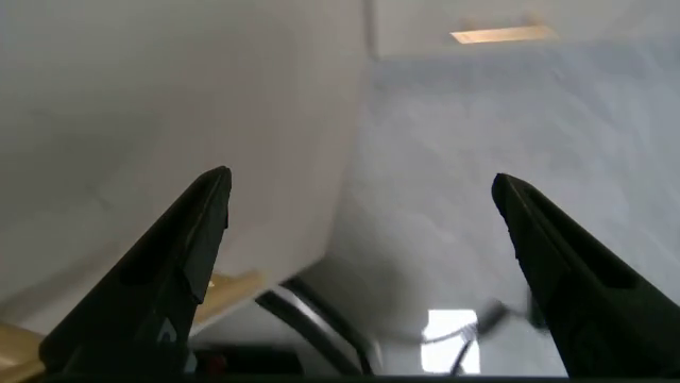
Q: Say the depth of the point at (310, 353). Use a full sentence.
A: In camera coordinates, the point at (310, 353) has a depth of 549mm.
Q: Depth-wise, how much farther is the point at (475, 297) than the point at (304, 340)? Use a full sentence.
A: How much farther the point at (475, 297) is than the point at (304, 340) from the camera: 194mm.
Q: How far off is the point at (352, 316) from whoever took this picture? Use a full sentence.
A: Measured from the camera, the point at (352, 316) is 776mm away.
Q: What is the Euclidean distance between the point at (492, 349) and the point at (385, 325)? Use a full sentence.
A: The point at (492, 349) and the point at (385, 325) are 226mm apart.
